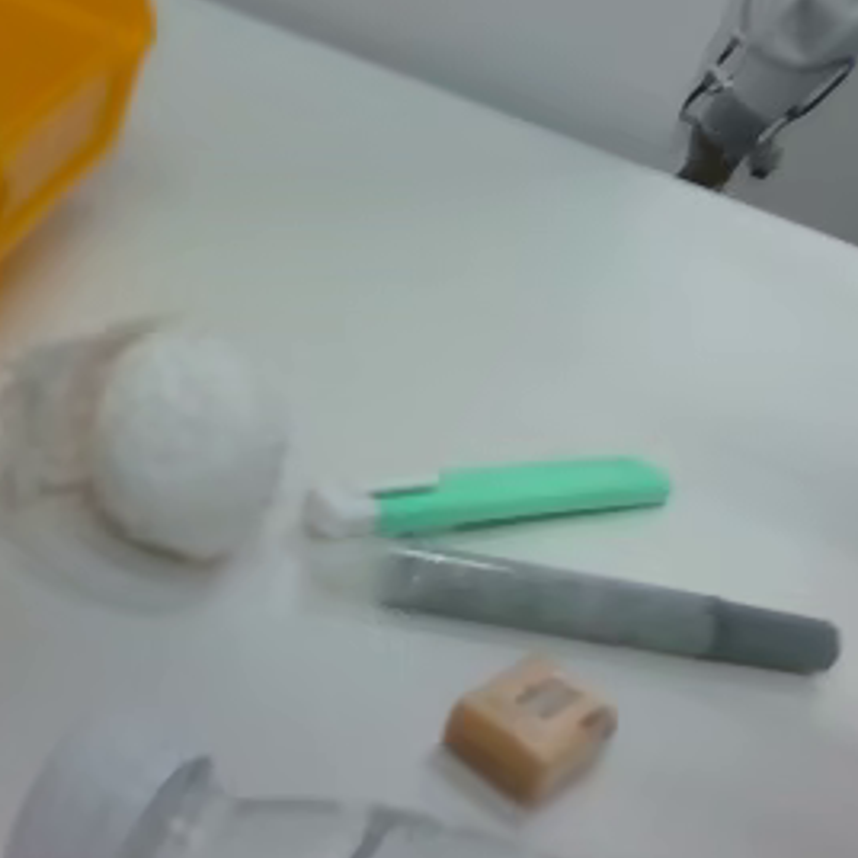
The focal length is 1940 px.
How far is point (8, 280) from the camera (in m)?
0.541
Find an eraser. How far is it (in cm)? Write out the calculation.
Location: (533, 728)
Opposite edges: (478, 690), (580, 767)
Apparent size = sqrt((580 - 478)^2 + (767 - 690)^2) = 128 px
Actual size ≈ 2.5 cm
Distance = focal length * actual size / apparent size = 1940 * 2.5 / 128 = 37.9 cm
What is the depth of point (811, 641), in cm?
47.0
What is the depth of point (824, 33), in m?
1.970
